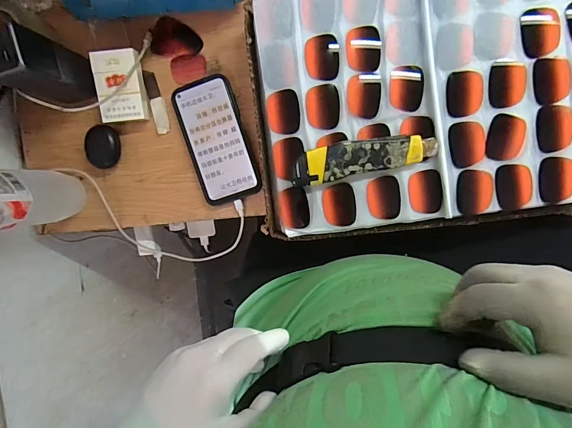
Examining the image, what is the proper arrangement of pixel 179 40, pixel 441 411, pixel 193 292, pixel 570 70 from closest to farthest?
pixel 441 411, pixel 570 70, pixel 179 40, pixel 193 292

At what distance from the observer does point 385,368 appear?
26.4cm

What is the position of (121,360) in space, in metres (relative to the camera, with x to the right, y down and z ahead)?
(-0.343, 0.305, 0.752)

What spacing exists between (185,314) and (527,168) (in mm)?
963

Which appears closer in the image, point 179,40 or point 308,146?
point 308,146

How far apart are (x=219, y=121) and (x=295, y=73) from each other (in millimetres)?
134

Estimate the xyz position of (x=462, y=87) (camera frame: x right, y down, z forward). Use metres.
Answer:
(0.189, -0.136, 0.387)

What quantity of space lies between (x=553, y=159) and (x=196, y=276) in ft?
3.32

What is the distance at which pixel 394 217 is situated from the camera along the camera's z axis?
0.41 m

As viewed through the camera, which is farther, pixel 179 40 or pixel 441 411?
pixel 179 40

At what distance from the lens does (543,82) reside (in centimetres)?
37.8

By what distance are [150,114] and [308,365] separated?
39.3cm

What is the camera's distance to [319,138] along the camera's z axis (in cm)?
40.6

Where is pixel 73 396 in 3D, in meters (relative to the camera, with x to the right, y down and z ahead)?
(-0.359, 0.309, 0.610)

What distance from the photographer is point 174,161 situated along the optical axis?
51.2 centimetres

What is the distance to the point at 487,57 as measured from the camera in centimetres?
38.2

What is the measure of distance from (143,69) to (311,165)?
0.951 feet

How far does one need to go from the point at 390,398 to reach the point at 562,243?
0.48 m

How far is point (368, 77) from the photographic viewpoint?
0.40m

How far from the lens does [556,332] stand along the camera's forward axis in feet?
0.75

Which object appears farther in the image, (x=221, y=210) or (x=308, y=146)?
(x=221, y=210)

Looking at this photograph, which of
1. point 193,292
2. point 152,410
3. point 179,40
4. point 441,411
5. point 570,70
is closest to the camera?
point 441,411

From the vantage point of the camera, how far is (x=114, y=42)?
0.50m
